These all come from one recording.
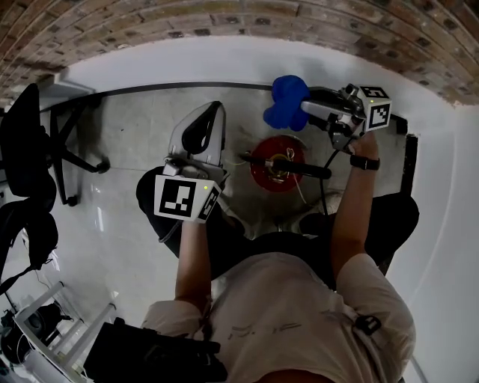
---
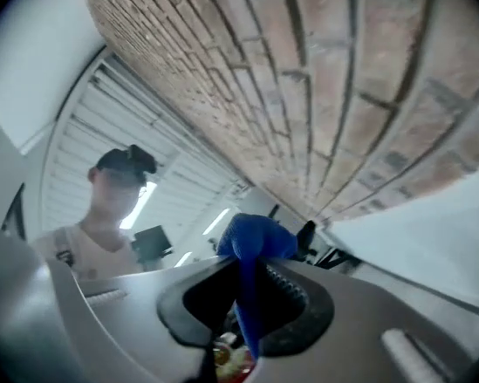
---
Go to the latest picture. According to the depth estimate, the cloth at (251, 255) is 4.0 inches from the camera.
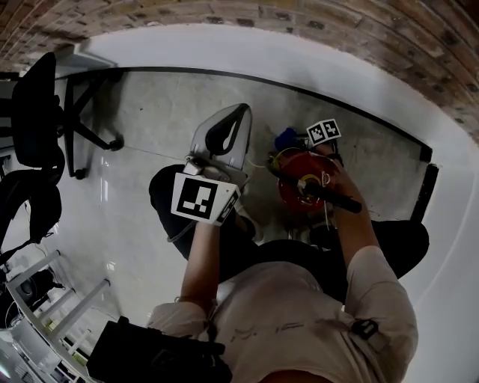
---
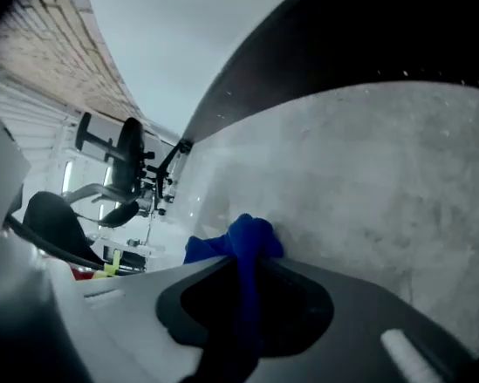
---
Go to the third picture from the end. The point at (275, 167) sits 26.0 inches from the camera.
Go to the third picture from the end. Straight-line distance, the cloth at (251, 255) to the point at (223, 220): 157.2 inches.
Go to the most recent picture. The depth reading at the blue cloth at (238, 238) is 4.2 inches.
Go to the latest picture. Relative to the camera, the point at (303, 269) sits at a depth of 2.8 inches.
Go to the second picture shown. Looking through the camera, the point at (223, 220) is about 156.5 inches away.
